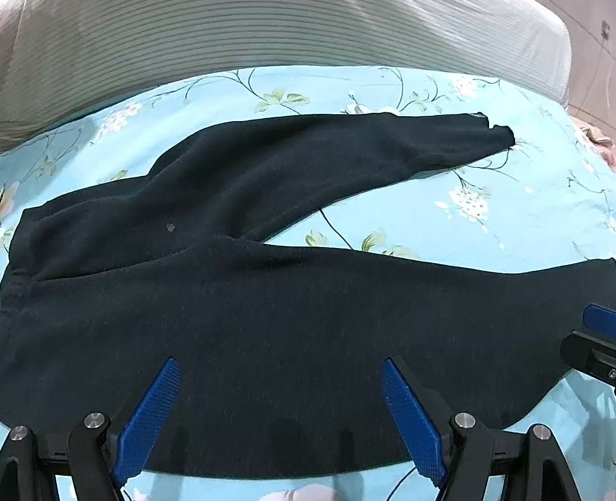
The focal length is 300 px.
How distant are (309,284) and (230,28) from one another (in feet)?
1.338

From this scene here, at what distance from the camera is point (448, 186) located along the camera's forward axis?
30.9 cm

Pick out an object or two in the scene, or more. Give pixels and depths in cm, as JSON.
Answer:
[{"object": "dark pants", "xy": [237, 302], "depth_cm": 20.5}]

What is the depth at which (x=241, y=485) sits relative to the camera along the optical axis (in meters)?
0.127

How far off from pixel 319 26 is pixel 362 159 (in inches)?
10.78

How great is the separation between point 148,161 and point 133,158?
0.081 feet

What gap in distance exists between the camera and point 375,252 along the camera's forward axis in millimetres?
242

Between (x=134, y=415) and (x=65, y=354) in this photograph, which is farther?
(x=65, y=354)

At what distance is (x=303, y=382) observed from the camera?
0.567ft

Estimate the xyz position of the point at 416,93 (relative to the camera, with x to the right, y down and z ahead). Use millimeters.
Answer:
(181, -257, 418)

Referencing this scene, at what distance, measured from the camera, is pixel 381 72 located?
1.399 feet

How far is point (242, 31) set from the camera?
36.2cm

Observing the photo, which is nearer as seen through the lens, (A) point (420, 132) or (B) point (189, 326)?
(B) point (189, 326)

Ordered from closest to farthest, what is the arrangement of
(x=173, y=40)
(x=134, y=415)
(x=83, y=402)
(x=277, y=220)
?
(x=134, y=415), (x=83, y=402), (x=277, y=220), (x=173, y=40)

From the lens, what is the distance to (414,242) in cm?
25.4

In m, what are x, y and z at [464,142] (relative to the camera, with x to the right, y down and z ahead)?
(0.218, -0.153, 0.355)

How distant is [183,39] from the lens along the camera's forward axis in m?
0.344

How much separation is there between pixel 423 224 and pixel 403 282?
78 millimetres
